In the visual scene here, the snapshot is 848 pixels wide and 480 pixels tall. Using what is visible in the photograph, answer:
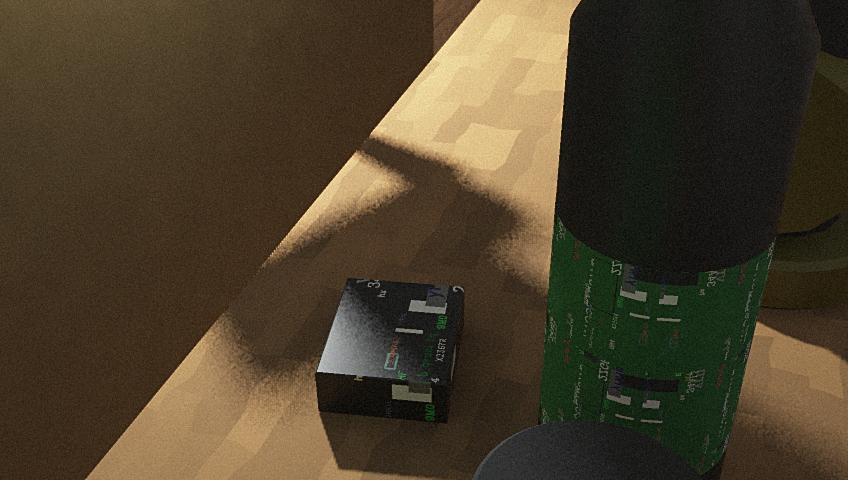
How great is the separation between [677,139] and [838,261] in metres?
0.291

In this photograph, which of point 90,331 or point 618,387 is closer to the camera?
point 618,387

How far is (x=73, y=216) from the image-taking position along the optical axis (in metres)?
0.876

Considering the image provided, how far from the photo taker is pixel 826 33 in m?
0.529

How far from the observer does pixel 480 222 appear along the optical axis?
26.64 inches

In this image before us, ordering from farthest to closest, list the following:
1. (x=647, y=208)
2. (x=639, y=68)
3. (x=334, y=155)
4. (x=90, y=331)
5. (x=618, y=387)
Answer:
(x=334, y=155), (x=90, y=331), (x=618, y=387), (x=647, y=208), (x=639, y=68)

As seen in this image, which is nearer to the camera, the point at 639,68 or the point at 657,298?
the point at 639,68

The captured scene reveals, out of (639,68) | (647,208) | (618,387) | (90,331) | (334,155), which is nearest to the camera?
(639,68)

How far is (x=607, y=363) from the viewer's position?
0.400 meters

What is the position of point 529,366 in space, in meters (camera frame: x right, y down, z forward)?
(0.059, 0.071, 0.555)

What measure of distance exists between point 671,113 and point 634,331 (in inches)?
3.71

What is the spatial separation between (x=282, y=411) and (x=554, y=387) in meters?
0.163

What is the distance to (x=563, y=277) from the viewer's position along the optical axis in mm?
402

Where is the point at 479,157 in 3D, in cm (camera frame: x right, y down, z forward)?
(4.2, -6.2, 75.0)

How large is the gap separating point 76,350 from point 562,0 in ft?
1.925

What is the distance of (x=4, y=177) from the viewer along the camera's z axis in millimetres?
783

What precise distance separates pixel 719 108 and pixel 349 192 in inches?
16.17

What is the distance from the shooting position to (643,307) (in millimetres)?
378

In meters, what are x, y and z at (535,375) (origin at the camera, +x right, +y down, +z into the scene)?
(0.062, 0.075, 0.549)

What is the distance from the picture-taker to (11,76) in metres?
0.770

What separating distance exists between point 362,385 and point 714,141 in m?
0.244

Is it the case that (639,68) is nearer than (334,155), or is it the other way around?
(639,68)

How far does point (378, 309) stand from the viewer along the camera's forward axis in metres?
0.553
